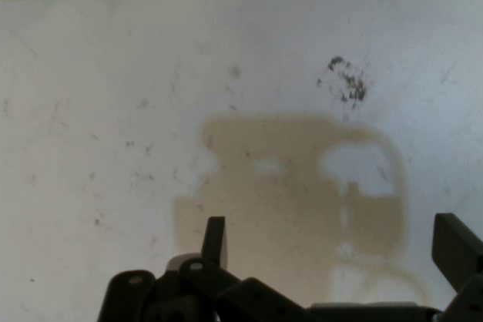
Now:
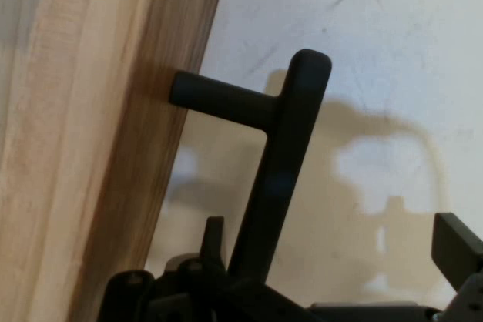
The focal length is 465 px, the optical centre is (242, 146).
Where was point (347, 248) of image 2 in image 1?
out of view
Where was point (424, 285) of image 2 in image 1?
out of view
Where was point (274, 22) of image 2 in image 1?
out of view
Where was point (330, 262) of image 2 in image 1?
out of view
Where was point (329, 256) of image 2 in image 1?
out of view
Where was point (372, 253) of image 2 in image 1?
out of view
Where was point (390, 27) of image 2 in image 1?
out of view
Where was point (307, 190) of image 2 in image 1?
out of view
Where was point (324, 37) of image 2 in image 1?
out of view
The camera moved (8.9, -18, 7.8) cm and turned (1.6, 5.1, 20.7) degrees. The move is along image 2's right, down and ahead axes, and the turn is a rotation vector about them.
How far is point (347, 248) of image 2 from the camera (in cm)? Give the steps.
Match in image 1: out of view, so can't triangulate
Depth by eye ≈ 24.3 cm
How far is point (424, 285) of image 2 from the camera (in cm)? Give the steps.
Match in image 1: out of view, so can't triangulate
Depth by eye ≈ 24.3 cm
